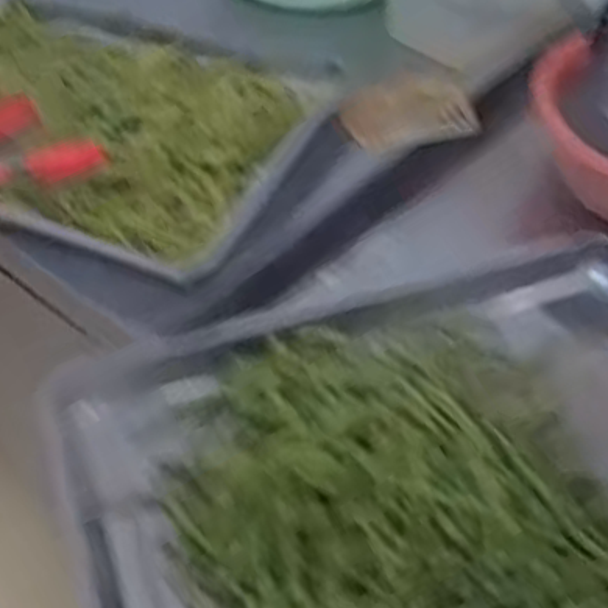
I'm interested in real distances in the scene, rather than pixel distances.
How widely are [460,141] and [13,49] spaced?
515 mm

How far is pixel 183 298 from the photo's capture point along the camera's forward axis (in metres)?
0.921

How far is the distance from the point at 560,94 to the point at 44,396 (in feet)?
1.809

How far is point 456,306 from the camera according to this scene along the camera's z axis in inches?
37.56

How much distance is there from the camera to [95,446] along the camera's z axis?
845mm

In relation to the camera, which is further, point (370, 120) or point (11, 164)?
point (370, 120)

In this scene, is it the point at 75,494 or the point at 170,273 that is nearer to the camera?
the point at 75,494

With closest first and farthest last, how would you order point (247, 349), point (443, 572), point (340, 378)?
point (443, 572)
point (340, 378)
point (247, 349)

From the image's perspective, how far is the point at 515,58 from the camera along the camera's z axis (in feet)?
3.753

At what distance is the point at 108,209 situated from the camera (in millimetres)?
980

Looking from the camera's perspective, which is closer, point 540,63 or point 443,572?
point 443,572

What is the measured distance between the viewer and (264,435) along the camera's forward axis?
0.781 metres

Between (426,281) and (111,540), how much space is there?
398 millimetres

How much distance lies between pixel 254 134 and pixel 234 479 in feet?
1.399

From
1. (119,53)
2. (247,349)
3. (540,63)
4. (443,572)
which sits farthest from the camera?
(119,53)

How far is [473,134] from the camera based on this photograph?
110.2 cm

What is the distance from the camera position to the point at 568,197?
3.514ft

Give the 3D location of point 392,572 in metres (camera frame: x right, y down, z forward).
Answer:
(0.061, 0.188, 0.734)

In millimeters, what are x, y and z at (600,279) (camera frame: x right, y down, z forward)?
(272, -23, 946)

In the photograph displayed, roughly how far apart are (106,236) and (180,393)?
17.1cm

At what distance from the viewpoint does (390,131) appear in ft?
3.563

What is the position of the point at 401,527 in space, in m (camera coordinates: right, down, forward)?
(0.068, 0.157, 0.737)

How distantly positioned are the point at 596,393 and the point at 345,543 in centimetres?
29.1
